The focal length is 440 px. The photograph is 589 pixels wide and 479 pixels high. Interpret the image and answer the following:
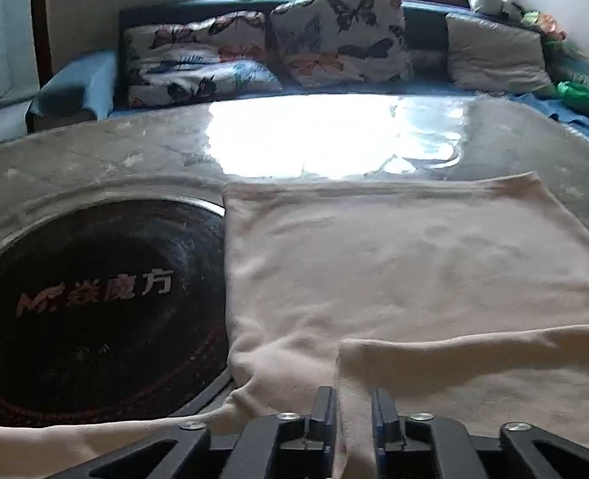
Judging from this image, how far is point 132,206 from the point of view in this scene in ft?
1.159

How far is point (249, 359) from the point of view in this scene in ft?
0.671

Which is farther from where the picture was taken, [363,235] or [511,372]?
[363,235]

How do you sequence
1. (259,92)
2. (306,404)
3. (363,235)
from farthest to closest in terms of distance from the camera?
(259,92) → (363,235) → (306,404)

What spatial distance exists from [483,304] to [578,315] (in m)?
0.068

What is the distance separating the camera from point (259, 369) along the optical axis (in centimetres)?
19.6

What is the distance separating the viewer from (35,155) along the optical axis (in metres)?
0.456

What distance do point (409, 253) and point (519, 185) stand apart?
165 millimetres

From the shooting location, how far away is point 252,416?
174 millimetres

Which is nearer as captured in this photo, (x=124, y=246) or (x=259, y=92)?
(x=124, y=246)

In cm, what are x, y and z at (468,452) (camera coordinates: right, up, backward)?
(3.5, -4.4, -7.8)

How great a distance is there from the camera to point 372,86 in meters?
1.842

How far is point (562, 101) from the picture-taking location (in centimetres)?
185.7

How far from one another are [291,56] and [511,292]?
182.1 cm

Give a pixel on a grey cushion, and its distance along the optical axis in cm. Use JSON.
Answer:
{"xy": [496, 51], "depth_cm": 197.8}

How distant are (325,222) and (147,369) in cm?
16.2

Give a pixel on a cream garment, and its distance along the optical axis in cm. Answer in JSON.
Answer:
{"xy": [409, 276], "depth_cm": 26.8}

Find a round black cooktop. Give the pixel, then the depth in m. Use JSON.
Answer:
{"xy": [85, 300], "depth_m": 0.263}

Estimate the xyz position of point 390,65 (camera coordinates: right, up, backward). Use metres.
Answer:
(0.424, 0.823, -1.916)

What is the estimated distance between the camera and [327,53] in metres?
1.856
